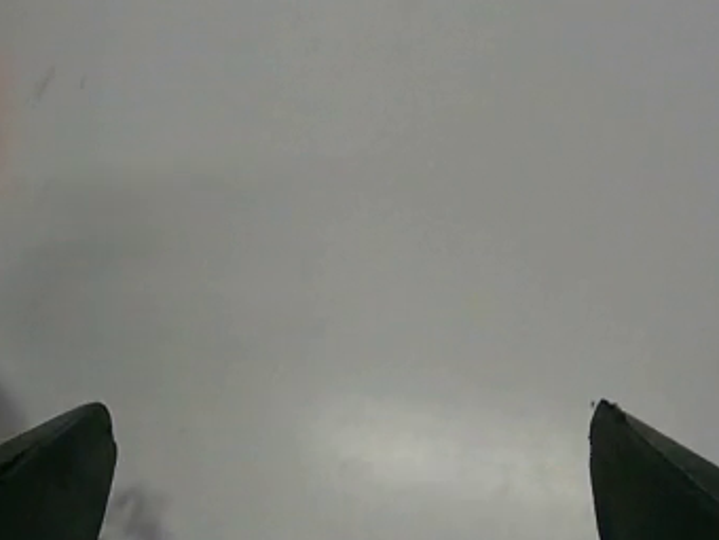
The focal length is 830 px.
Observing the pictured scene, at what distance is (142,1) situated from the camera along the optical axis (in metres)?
0.64

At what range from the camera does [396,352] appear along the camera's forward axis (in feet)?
1.37

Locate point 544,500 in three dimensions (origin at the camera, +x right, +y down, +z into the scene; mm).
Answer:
(80, 99, 351)

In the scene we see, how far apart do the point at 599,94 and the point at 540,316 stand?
0.381 feet

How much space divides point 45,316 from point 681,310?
413mm

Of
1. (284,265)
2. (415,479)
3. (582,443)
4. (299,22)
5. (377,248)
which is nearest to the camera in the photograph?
(582,443)

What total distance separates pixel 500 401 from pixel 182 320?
212mm

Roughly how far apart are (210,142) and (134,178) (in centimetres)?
6.6

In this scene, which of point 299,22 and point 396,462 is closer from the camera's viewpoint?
point 396,462

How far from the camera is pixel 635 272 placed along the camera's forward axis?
1.208 ft

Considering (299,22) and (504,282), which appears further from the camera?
(299,22)

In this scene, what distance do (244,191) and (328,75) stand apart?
0.09m

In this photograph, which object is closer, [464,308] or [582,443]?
[582,443]

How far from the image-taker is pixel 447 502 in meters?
0.37

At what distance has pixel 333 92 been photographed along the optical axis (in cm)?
50.5

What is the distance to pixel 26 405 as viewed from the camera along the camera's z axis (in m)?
0.55

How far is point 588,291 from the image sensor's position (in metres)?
0.38

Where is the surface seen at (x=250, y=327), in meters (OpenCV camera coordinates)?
(-0.062, 0.033, 0.472)

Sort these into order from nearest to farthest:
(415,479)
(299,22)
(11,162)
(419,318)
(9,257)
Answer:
1. (415,479)
2. (419,318)
3. (299,22)
4. (9,257)
5. (11,162)

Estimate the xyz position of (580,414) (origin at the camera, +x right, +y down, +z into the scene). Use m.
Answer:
(0.096, 0.063, 0.357)

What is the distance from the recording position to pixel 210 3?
0.60 meters

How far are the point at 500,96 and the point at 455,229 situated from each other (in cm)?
7.6

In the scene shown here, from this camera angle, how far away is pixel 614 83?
40.8cm
